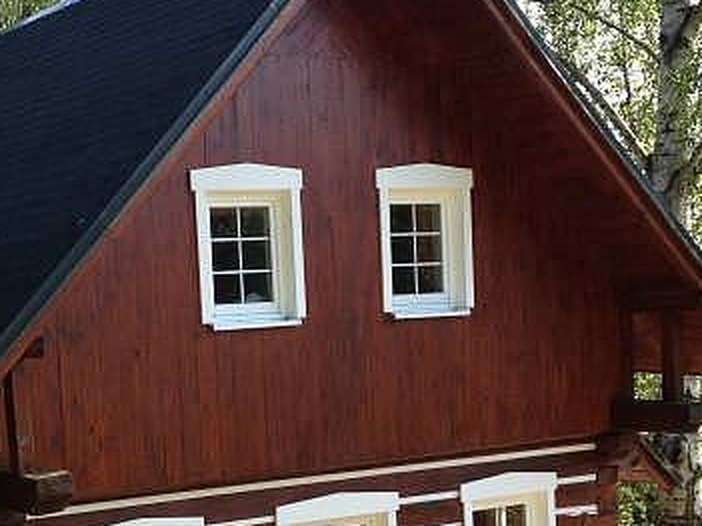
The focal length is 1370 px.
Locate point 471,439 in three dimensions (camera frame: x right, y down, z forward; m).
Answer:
(1.07, 1.58, 12.36)

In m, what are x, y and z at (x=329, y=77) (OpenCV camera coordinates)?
(-0.20, -1.54, 11.67)

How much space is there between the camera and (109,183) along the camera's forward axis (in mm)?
9417

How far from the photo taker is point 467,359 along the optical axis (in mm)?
12373

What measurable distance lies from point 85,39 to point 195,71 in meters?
3.61

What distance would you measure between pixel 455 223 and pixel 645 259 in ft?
6.26

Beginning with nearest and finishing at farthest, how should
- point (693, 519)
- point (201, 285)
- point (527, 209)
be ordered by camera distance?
point (201, 285) → point (527, 209) → point (693, 519)

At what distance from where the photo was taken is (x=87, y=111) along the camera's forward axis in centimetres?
1121

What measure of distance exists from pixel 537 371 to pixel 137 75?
15.1ft

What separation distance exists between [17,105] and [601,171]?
5.33 metres

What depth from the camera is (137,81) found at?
11.0m

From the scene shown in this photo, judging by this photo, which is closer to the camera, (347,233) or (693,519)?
(347,233)

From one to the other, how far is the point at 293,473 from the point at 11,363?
3.19m

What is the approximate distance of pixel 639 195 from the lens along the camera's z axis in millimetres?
12292

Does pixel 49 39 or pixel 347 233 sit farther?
pixel 49 39

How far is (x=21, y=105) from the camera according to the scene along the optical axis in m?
12.7

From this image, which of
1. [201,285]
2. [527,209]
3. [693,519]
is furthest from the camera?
[693,519]

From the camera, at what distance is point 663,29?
1661 cm

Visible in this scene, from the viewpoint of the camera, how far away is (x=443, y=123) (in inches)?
488

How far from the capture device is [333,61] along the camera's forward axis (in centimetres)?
1171

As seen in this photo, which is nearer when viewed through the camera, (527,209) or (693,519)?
(527,209)

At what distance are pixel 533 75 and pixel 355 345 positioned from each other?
271 centimetres

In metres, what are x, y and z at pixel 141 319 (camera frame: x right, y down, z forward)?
(-1.59, 0.42, 10.33)
